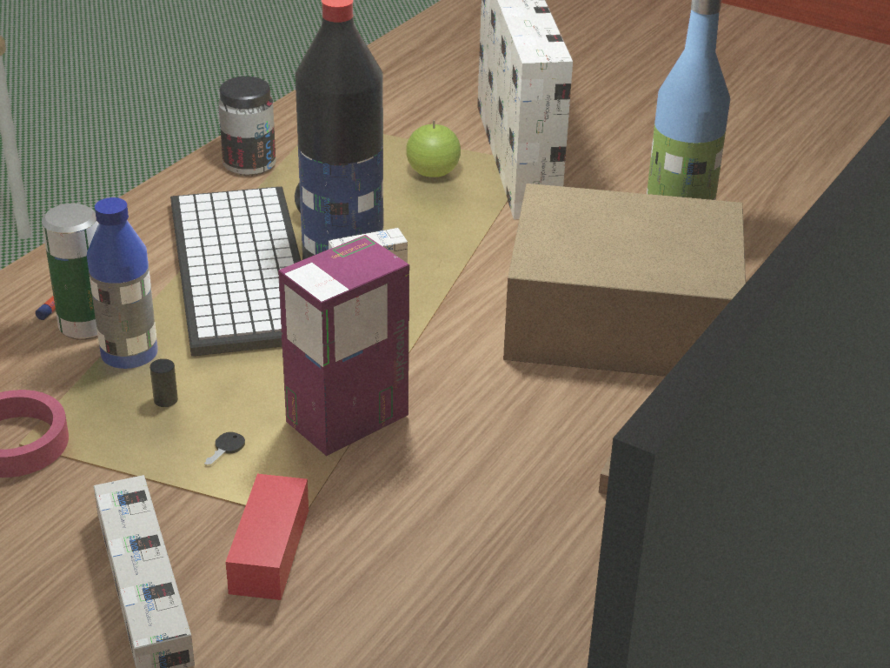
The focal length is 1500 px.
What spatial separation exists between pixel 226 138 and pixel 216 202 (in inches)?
4.01

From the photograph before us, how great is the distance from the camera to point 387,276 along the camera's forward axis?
131.6 centimetres

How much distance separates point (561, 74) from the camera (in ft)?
5.341

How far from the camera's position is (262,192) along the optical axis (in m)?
1.735

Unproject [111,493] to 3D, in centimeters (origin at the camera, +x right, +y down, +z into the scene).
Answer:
(-28.5, 13.7, 128.1)

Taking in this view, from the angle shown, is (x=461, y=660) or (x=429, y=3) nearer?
(x=461, y=660)

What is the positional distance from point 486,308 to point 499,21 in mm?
377

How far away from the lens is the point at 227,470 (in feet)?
4.457

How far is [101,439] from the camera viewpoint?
1.391 metres

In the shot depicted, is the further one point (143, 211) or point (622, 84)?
point (622, 84)

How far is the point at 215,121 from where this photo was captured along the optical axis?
3.757 metres

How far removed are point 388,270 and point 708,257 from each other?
0.355 metres

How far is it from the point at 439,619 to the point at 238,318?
44.5cm

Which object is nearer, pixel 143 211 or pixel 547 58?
pixel 547 58

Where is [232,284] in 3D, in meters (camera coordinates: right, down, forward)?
(-0.224, -0.052, 1.574)

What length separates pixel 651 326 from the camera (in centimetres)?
145.9

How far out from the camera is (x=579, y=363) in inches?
58.91
